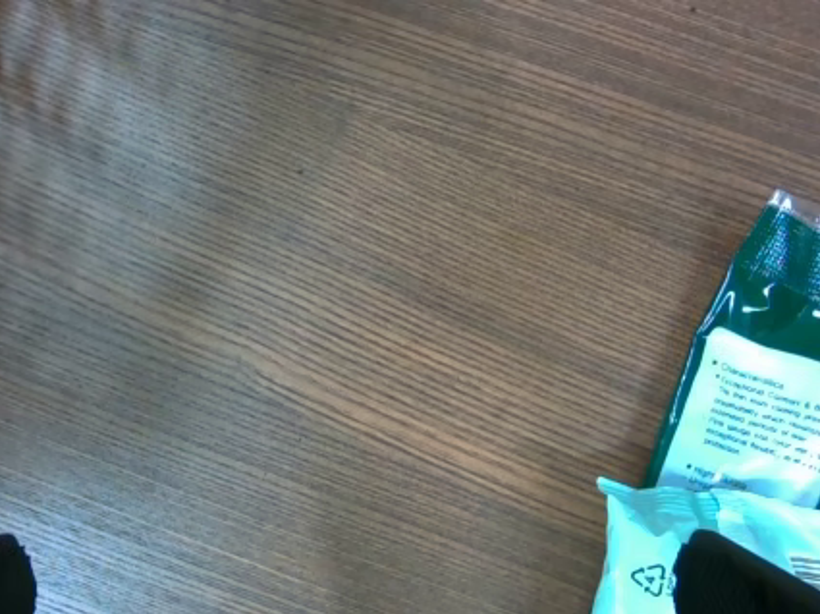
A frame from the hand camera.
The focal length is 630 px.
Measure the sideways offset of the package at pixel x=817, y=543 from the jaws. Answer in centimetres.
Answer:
For the package at pixel x=817, y=543: 13.7 centimeters right.
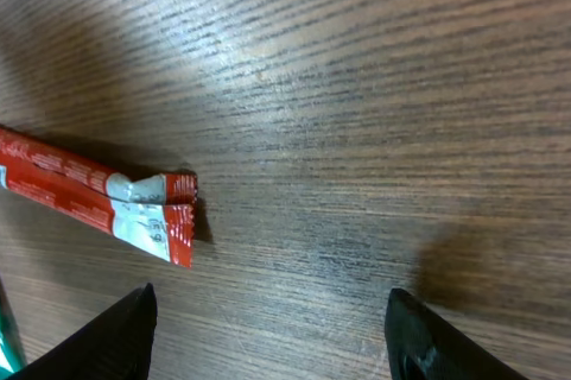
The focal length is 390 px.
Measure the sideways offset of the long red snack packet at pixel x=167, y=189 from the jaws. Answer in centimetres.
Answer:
For the long red snack packet at pixel x=167, y=189: 3.5 centimeters left.
